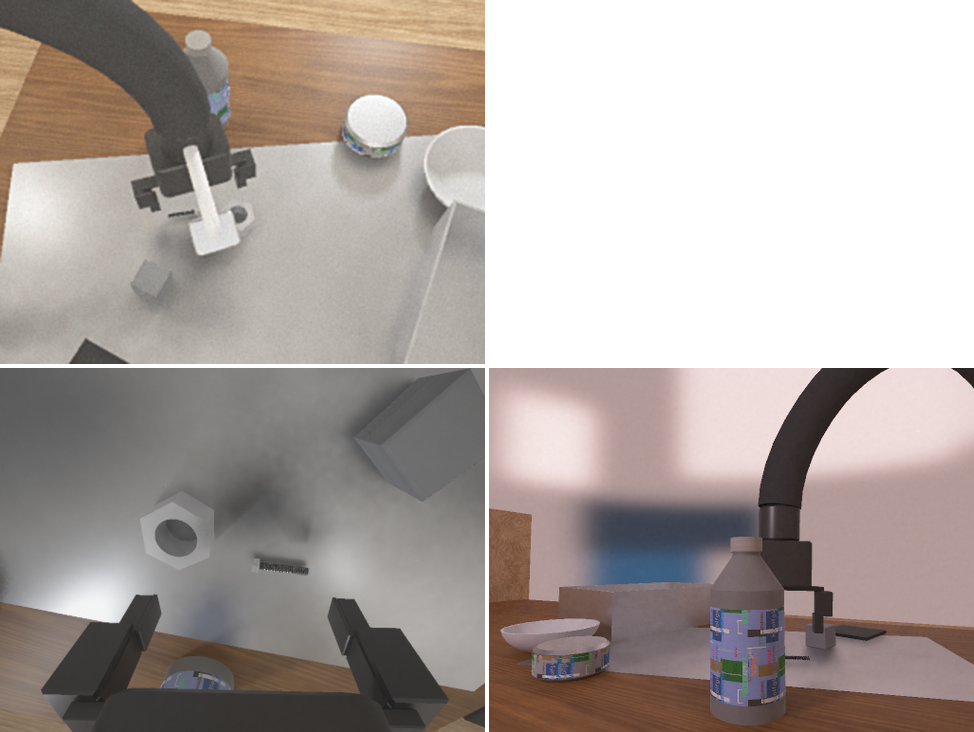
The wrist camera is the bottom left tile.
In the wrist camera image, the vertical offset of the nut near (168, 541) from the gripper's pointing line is 2.3cm up.
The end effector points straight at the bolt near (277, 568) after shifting 2.2cm to the right and 0.3cm up.
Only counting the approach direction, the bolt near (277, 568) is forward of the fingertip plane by 3.3cm.
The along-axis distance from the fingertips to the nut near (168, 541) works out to 3.2cm.
